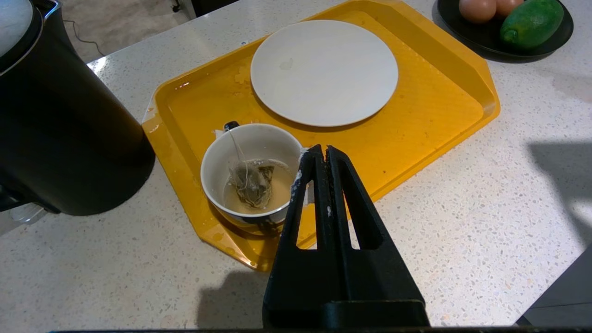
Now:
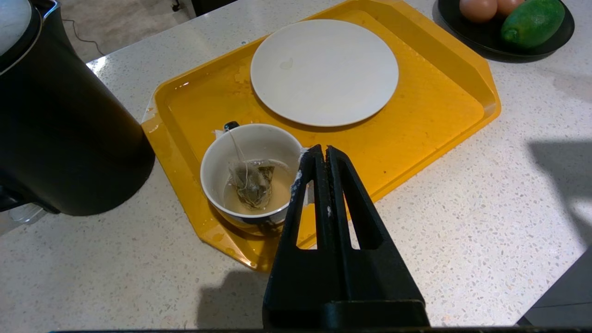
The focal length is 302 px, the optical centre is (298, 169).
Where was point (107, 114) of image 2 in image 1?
[107, 114]
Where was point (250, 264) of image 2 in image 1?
[250, 264]
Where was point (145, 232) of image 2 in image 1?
[146, 232]
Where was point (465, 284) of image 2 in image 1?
[465, 284]
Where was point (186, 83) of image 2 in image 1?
[186, 83]
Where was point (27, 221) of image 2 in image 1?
[27, 221]
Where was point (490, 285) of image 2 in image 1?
[490, 284]
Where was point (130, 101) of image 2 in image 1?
[130, 101]
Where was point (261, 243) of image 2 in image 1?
[261, 243]
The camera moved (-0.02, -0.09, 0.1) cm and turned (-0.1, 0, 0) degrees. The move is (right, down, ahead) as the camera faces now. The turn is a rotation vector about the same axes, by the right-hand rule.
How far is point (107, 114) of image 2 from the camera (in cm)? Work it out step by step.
Match in image 1: (107, 114)
Lens distortion: small
With the camera's turn undone = (107, 114) rotated by (0.1, 0, 0) degrees = (107, 113)
Disparity in y = 113 - 114 = -1 px, too small to triangulate
Depth by eye ~ 28.2 cm
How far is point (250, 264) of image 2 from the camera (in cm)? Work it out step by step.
Match in image 1: (250, 264)
Lens distortion: small
With the camera's turn undone = (250, 264) rotated by (0.1, 0, 0) degrees = (250, 263)
Disparity in y = 263 - 264 = -1 px, too small to triangulate
Depth by eye ~ 29.0 cm
